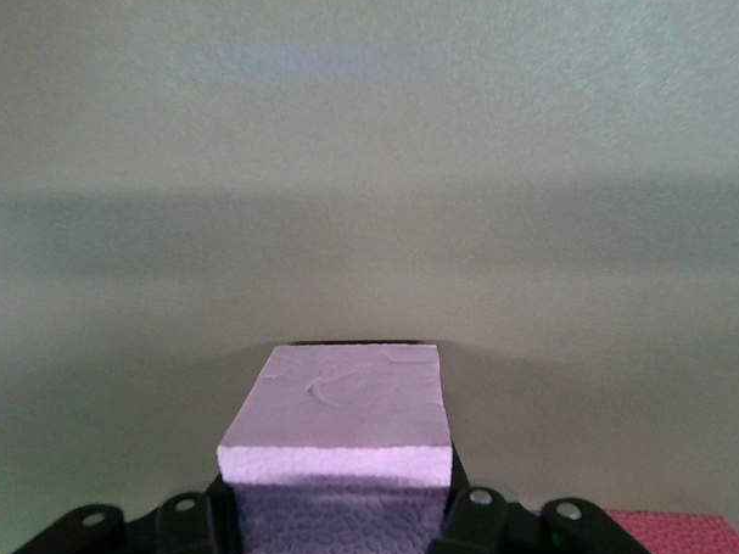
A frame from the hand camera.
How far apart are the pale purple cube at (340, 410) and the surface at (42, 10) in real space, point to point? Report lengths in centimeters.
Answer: 16 cm
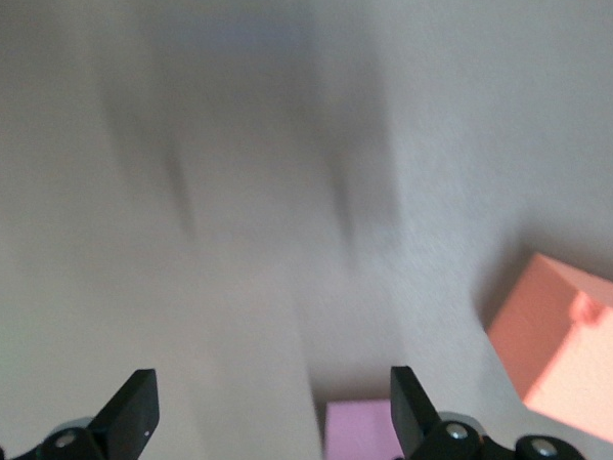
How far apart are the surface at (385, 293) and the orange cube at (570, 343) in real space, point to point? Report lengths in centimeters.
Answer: 10 cm
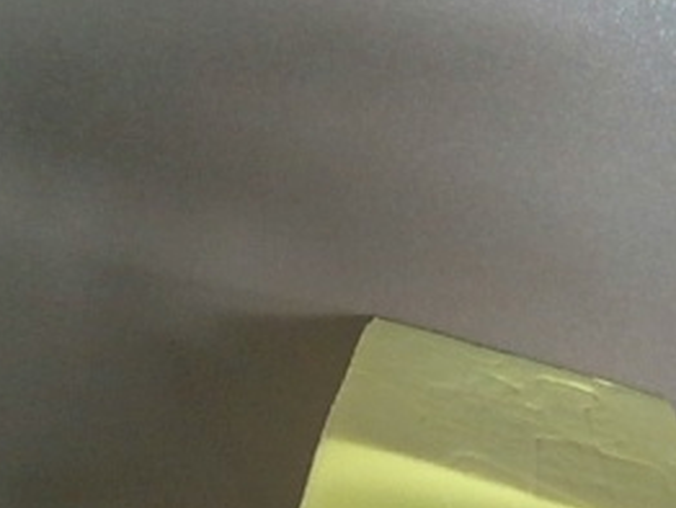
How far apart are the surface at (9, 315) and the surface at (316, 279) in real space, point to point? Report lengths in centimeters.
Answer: 6 cm
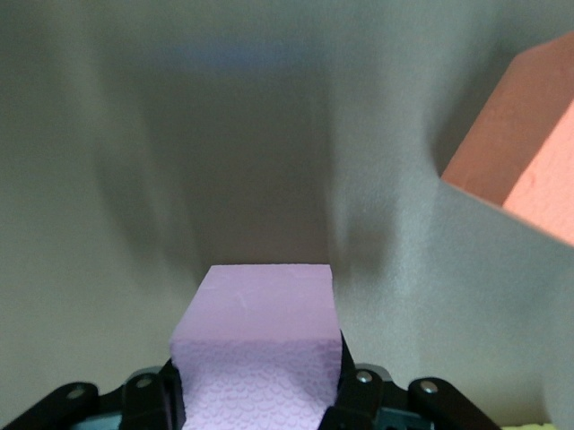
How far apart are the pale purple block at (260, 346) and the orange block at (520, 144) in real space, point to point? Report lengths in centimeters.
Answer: 10 cm
